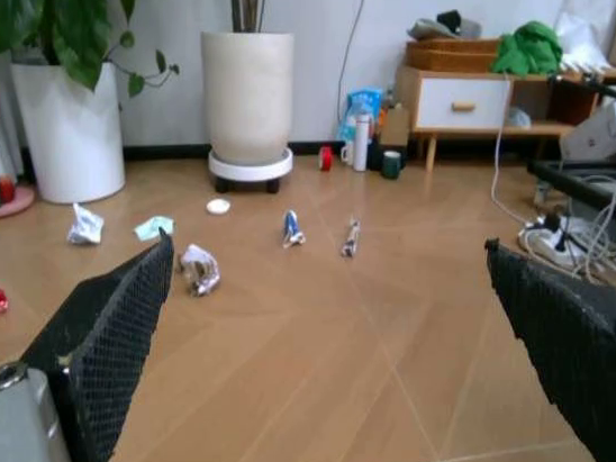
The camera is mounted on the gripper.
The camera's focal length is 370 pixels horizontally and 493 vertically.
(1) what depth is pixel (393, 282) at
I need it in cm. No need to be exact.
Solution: 112 cm, roughly.
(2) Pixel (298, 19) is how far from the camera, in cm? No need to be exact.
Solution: Around 192 cm.
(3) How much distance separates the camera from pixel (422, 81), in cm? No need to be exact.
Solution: Estimated at 182 cm.
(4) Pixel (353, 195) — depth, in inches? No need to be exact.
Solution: Maybe 65 in.
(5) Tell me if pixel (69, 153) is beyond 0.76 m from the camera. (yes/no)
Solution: yes
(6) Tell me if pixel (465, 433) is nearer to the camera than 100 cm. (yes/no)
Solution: yes
